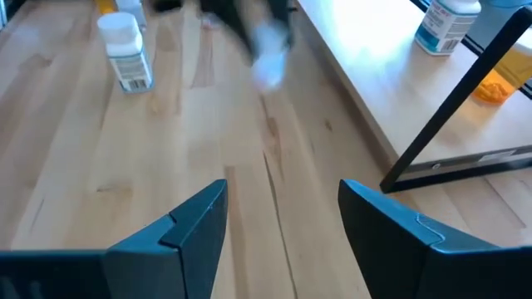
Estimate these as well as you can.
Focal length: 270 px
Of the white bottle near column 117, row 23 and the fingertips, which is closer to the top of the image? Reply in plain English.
The white bottle near column 117, row 23 is closer to the top edge than the fingertips.
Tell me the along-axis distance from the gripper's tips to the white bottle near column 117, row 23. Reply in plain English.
In the pointing direction, the distance still to close between the jaws and the white bottle near column 117, row 23 is 22.2 cm.
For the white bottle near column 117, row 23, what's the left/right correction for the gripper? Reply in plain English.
The off-center distance of the white bottle near column 117, row 23 from the gripper centerline is 17.0 cm left.
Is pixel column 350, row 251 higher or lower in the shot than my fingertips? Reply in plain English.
In the shot, pixel column 350, row 251 appears lower than the fingertips.
